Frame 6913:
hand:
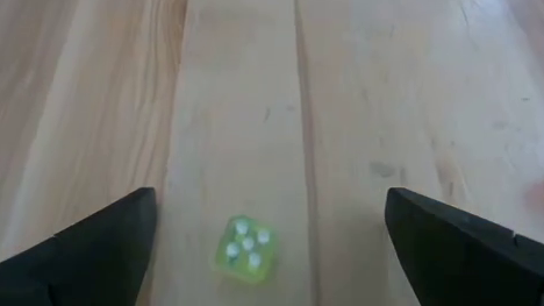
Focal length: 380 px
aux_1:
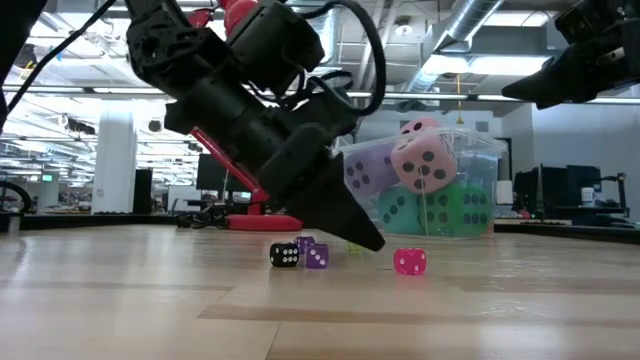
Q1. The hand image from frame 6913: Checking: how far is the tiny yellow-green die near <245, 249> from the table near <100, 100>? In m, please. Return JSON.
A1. {"answer_m": 0.072}

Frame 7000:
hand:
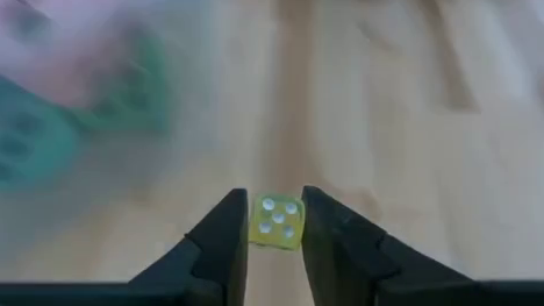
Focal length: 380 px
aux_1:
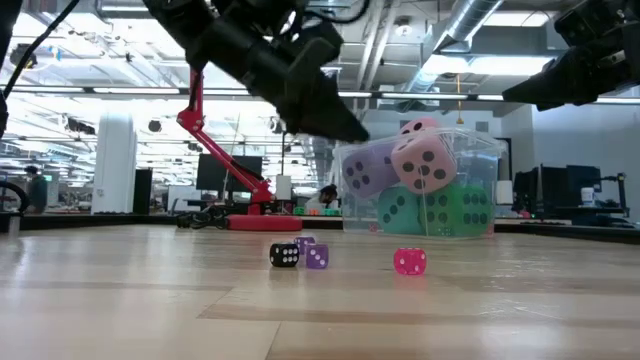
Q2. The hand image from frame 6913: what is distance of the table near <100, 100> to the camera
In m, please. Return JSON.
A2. {"answer_m": 0.124}

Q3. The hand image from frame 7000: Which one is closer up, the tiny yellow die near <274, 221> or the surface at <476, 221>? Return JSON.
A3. {"answer": "tiny yellow die near <274, 221>"}

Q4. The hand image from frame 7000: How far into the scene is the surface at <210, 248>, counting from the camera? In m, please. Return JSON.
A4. {"answer_m": 0.069}

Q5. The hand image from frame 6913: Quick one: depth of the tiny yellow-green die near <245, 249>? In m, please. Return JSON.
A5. {"answer_m": 0.100}

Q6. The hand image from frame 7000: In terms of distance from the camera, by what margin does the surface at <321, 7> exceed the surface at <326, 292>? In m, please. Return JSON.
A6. {"answer_m": 0.314}

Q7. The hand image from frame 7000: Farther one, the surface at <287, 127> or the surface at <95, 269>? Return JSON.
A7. {"answer": "surface at <287, 127>"}

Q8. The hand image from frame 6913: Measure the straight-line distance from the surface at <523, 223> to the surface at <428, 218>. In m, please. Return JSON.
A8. {"answer_m": 0.052}

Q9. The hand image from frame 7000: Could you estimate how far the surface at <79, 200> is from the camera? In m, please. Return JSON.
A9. {"answer_m": 0.258}

